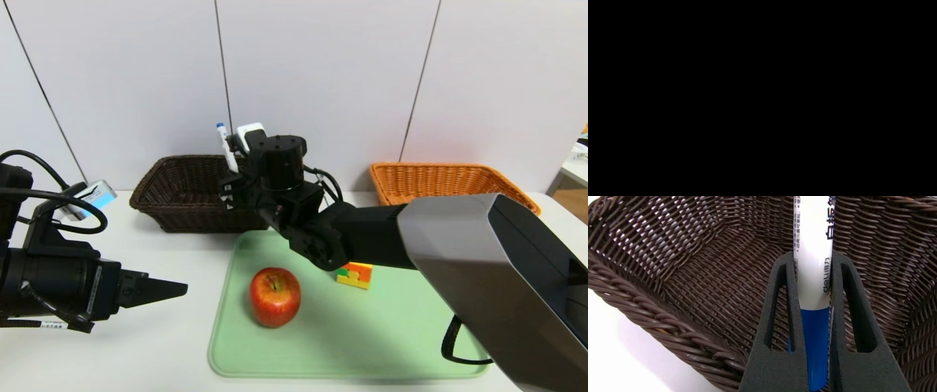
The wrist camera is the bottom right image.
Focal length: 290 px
Along the camera's viewing axis, point 694,362 is 151 millimeters out.
Straight-line distance, point 749,198 to the white whiteboard marker @ 815,202: 232 millimeters.
The depth of point 644,269 is 284 millimeters.
Taking depth into account, point 613,275 and point 749,265 are 145 millimeters apart.
Point 694,362 and point 644,269 are 166 millimeters apart.
The direct distance between point 868,214 and point 752,252 works out to 134 millimeters.
From the lens, the white whiteboard marker @ 815,202 is about 99 millimeters away.
The range from the camera to point 752,252 is 321 millimeters.
